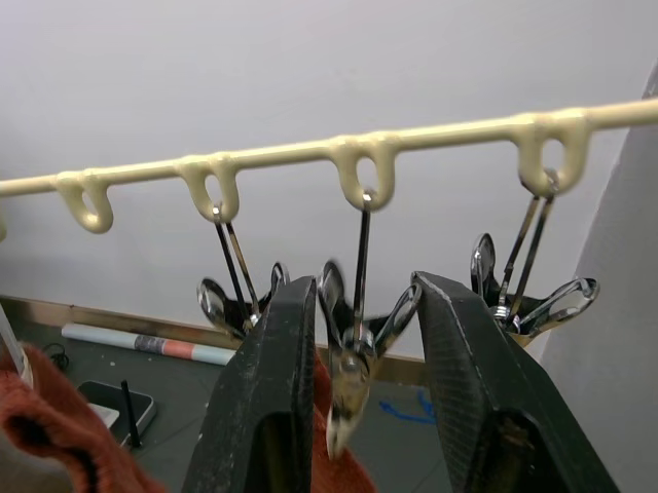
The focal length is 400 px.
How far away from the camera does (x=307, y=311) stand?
81 millimetres

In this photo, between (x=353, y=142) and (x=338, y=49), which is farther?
(x=338, y=49)

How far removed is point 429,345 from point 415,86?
0.71m

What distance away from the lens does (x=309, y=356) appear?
2.87 inches

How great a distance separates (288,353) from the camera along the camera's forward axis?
68 mm

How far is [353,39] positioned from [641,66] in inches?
18.49

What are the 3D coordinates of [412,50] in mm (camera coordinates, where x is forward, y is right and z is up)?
(698, 147, 334)

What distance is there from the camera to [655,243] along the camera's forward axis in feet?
2.03

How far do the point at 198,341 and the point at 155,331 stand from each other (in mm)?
138

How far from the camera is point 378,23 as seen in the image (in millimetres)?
687

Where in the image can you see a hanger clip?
[356,354]

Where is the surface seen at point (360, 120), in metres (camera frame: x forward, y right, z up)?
(0.774, 0.060, 0.233)

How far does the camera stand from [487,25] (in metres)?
0.65

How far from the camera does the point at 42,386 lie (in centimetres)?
14.9

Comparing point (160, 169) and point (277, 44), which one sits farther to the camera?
point (277, 44)

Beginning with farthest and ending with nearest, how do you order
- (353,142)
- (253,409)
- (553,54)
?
1. (553,54)
2. (353,142)
3. (253,409)

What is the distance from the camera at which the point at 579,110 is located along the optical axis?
3.44 inches

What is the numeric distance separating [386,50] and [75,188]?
690 mm
